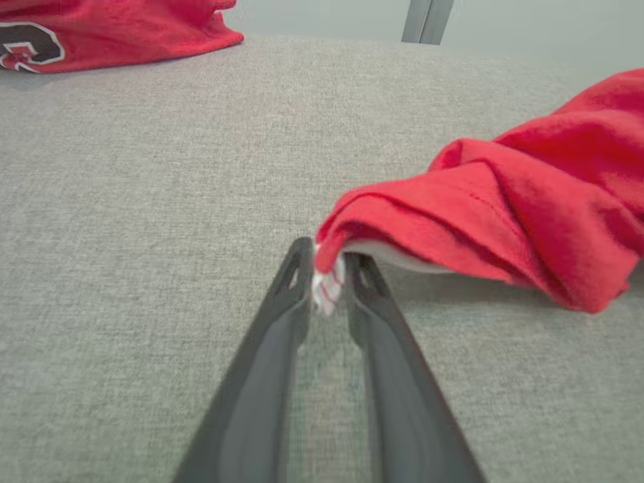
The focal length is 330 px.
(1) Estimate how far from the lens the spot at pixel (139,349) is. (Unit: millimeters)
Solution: approx. 110 millimeters
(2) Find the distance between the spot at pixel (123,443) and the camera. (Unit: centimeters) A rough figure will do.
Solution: approx. 10 centimeters
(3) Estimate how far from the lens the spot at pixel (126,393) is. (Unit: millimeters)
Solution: approx. 103 millimeters
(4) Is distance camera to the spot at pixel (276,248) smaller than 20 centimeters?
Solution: yes
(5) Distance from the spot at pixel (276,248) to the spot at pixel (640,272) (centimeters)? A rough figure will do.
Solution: approx. 16 centimeters
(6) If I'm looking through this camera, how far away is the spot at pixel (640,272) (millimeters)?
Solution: approx. 143 millimeters
